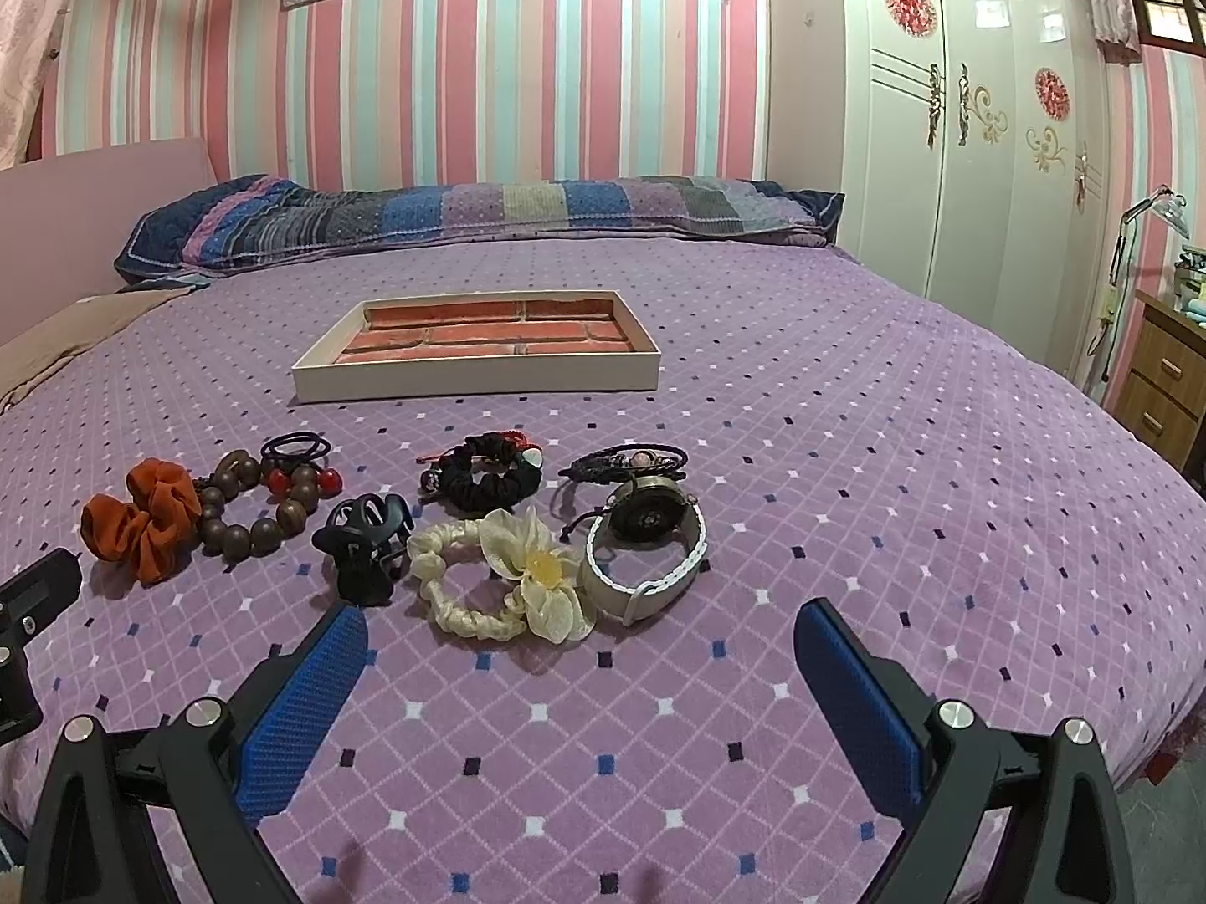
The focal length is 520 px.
Width across the cream flower scrunchie @ (522, 553), please. Reply in plain English.
Answer:
I'd say 7.3 cm.
Tell me the distance from the viewpoint to the white wardrobe. Reply in plain English.
Answer:
The camera is 119.4 cm from the white wardrobe.
Find the depth of the cream flower scrunchie @ (522, 553). Reply in plain English.
Answer:
22.6 cm.
